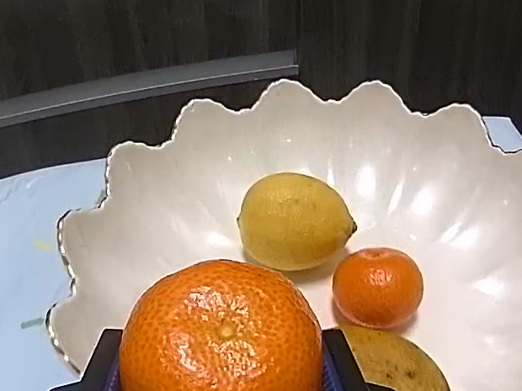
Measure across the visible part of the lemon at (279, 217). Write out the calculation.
Real span ≈ 6.0 cm
Endpoints: (242, 203), (345, 243)
Apparent span = √((345 - 242)² + (243 - 203)²) = 110 px
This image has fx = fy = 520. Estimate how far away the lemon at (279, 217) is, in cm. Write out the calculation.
Distance from the camera = focal length × real span / apparent span = 520 × 6.0 / 110 = 28.4 cm
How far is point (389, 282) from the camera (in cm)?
24.1
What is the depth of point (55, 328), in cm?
20.3
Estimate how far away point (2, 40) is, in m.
0.55
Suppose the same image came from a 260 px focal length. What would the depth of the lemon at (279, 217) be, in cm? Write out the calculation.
Distance from the camera = focal length × real span / apparent span = 260 × 6.0 / 110 = 14.2 cm
